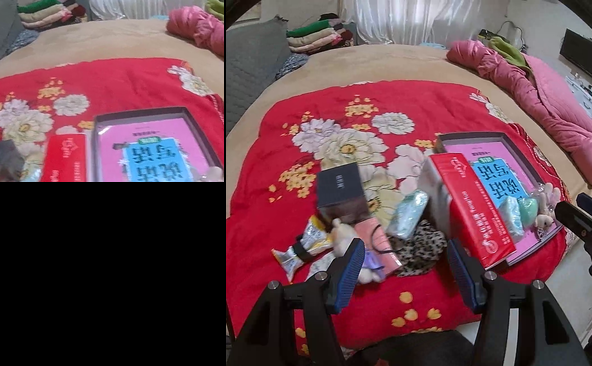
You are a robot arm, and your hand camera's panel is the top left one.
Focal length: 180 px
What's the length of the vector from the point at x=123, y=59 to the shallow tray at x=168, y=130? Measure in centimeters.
41.7
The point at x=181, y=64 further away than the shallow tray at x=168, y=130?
yes
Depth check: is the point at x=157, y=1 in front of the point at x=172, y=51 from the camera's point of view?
no
